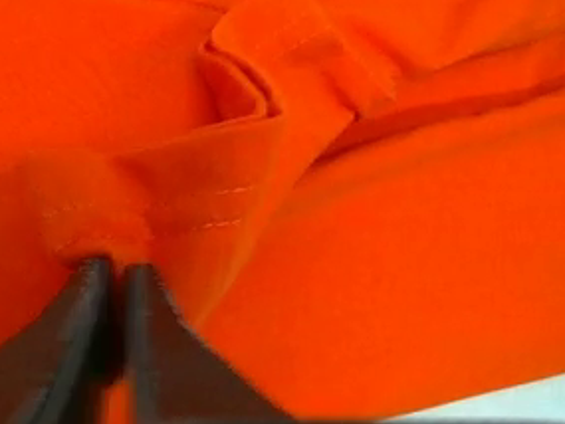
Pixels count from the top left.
### Check whether the distance from the camera to the spot at <221, 107> exceeds 60cm. Format: JSON
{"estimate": false}

### What distance is the spot at <242, 181> from the camera at? Measure in cm. Format: JSON
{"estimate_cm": 22.8}

### How far apart, point to point, are the spot at <381, 365> and the spot at <328, 409>? Measure in cm. Format: JSON
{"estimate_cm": 2.5}

### As seen in the photo, which lies farther from the camera: the spot at <228, 258> or the spot at <381, 365>? Format: JSON
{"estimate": "spot at <381, 365>"}

### Depth reading at the spot at <550, 14>? Measure in cm. Format: JSON
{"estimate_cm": 29.2}

### Looking at this photo, what's the depth of the spot at <484, 333>? Measure in cm. Format: JSON
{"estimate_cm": 30.6}

### So how far away from us is the spot at <328, 409> in this picture? Measure in cm. Format: JSON
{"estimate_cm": 28.9}

